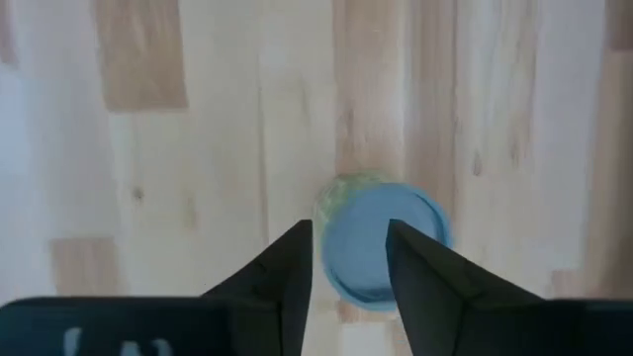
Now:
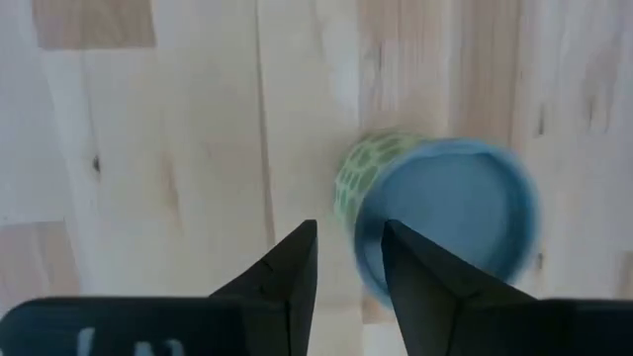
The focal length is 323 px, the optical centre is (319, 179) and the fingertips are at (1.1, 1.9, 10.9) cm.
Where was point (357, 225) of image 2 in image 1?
[328, 244]
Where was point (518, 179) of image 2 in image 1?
[439, 215]
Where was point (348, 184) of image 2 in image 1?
[324, 211]
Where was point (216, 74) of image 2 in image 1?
[230, 129]
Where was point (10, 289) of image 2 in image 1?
[61, 288]
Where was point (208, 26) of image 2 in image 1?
[225, 94]
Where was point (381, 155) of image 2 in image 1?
[348, 190]
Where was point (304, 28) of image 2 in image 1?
[294, 98]
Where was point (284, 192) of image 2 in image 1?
[276, 216]
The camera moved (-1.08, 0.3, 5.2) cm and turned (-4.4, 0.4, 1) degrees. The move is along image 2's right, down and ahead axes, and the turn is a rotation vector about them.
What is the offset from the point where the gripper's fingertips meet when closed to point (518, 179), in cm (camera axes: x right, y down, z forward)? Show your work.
In image 1: (439, 215)
Lens distortion: small
Corrected for the turn = (439, 215) rotated by (4.4, -0.4, -1) degrees = (436, 188)
Shift in x = 436 - 518 = -82 px
Pixels from centre = 436 - 319 = 117 px
Depth = (focal length * move right - pixels from centre * move ahead) / shift = (323 * (-1.08) - 117 * 5.2) / (-82) = (-348.84 - 608.4) / (-82) = -957.24 / (-82) = 11.7 cm
Right of the camera = (x - centre x) * depth / focal length = (518 - 319) * 11.7 / 323 = 7.2 cm
Down from the camera = (y - centre y) * depth / focal length = (179 - 179) * 11.7 / 323 = 0.0 cm
From the fingertips = (right, down, depth) - fingertips = (7.2, 0.0, 11.7) - (1.1, 1.9, 10.9) = (6.1, -1.9, 0.8) cm
Between the fingers? no
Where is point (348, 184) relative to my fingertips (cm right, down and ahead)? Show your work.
In image 1: (324, 211)
Lens distortion: small
Corrected for the turn = (324, 211) rotated by (4.4, -0.4, -1) degrees = (322, 186)
Shift in x = 322 - 348 = -26 px
Pixels from centre = 322 - 319 = 3 px
Depth = (focal length * move right - pixels from centre * move ahead) / shift = (323 * (-1.08) - 3 * 5.2) / (-26) = (-348.84 - 15.6) / (-26) = -364.44 / (-26) = 14.0 cm
Right of the camera = (x - centre x) * depth / focal length = (348 - 319) * 14.0 / 323 = 1.3 cm
Down from the camera = (y - centre y) * depth / focal length = (184 - 179) * 14.0 / 323 = 0.2 cm
From the fingertips = (right, down, depth) - fingertips = (1.3, 0.2, 14.0) - (1.1, 1.9, 10.9) = (0.2, -1.7, 3.1) cm
Between the fingers? no
